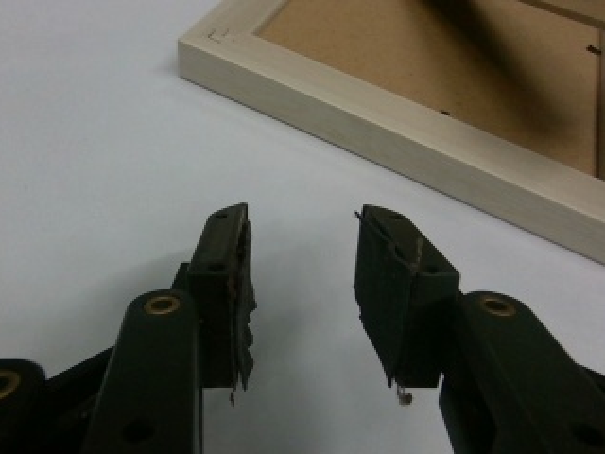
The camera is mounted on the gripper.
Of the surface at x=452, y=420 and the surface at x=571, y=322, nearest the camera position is the surface at x=452, y=420.
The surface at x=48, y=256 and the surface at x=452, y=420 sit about 5.8 inches from each other.
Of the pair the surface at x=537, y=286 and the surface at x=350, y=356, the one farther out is the surface at x=537, y=286.
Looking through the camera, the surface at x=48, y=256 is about 5.9 inches away.
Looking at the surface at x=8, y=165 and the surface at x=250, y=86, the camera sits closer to the surface at x=8, y=165.
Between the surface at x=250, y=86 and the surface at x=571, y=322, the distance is 7.0 inches.
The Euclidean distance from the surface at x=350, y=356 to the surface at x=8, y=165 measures 6.5 inches.
